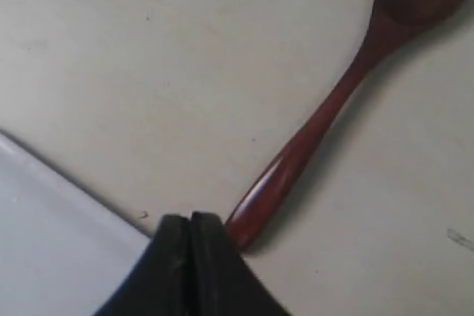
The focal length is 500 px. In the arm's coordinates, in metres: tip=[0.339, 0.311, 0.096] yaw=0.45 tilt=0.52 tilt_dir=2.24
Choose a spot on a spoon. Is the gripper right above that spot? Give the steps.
Spoon: at (347, 85)
Spot straight below the gripper: (217, 222)
Offset right in the picture ≈ 0.058 m
Offset up in the picture ≈ 0.062 m
Picture right, in the arm's axes = (cos(yaw), sin(yaw)) = (cos(0.45), sin(0.45)) = (0.900, 0.435)
Picture up, in the arm's axes = (-sin(yaw), cos(yaw)) = (-0.435, 0.900)
Move = offset right * picture right + offset up * picture up = 0.058 * (0.900, 0.435) + 0.062 * (-0.435, 0.900) = (0.025, 0.081) m
Target = tip + move = (0.339, 0.311) + (0.025, 0.081) = (0.364, 0.392) m
Length of the move = sqrt(0.025^2 + 0.081^2) = 0.085 m
Lined up (within 0.02 m)? 0.085 >= 0.02, so no
